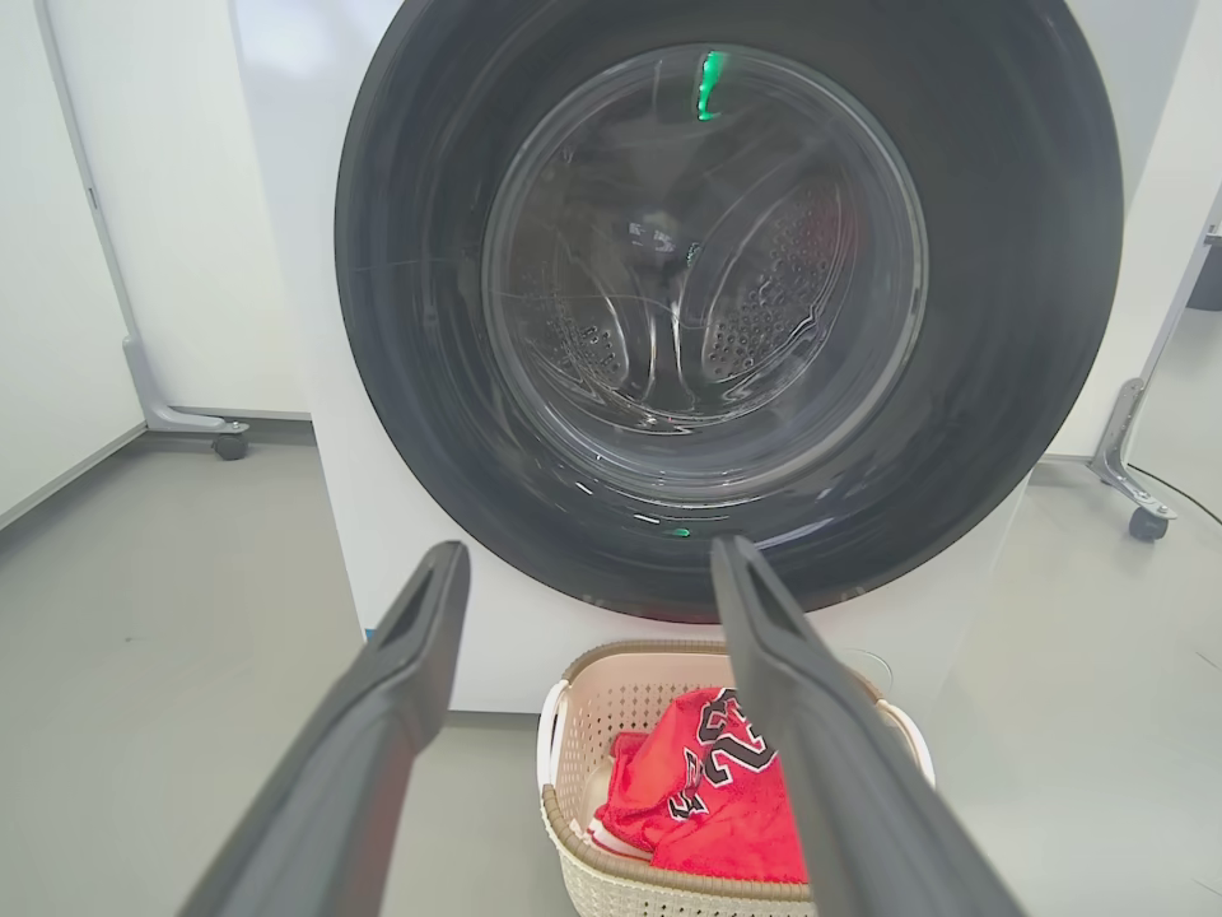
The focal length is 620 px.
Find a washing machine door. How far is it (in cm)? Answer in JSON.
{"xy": [404, 317], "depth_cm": 43.5}
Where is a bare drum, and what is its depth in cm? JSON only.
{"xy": [702, 282], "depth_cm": 45.9}
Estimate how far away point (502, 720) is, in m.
0.644
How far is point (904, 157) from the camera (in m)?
0.366
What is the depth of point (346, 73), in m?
0.378
